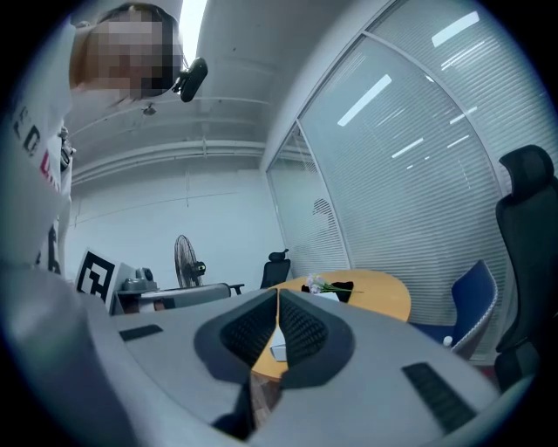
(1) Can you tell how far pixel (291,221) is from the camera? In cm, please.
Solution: 179.9 cm
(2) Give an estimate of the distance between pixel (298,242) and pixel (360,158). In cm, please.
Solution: 120.4 cm
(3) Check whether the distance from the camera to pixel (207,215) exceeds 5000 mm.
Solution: nope
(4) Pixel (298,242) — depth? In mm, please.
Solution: 1716 mm
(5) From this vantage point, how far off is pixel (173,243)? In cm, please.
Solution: 160.4 cm
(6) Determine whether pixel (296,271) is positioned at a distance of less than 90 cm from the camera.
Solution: nope
